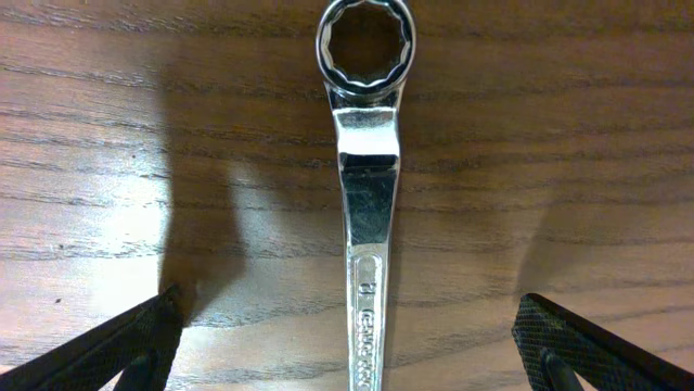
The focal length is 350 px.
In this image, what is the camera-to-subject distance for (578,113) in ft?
0.256

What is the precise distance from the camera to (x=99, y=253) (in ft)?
0.286

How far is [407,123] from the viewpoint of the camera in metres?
0.077

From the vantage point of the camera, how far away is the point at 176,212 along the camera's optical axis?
0.273 feet

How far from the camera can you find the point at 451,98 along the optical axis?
0.075 metres

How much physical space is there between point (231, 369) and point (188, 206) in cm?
5.6

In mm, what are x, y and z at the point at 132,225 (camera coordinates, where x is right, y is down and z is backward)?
(-51, 8, -84)

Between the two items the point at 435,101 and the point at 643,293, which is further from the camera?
the point at 643,293

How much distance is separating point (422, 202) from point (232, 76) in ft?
0.167

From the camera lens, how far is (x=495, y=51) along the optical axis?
72 millimetres

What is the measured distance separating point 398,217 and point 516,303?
0.047 meters

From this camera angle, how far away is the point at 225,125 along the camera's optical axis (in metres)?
0.075

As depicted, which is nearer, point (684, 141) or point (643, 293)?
point (684, 141)

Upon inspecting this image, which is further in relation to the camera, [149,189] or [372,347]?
[372,347]

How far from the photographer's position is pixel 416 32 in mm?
69

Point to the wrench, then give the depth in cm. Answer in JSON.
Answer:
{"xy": [369, 206], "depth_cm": 8.1}

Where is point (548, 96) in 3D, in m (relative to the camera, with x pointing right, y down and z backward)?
(0.044, -0.021, -0.076)
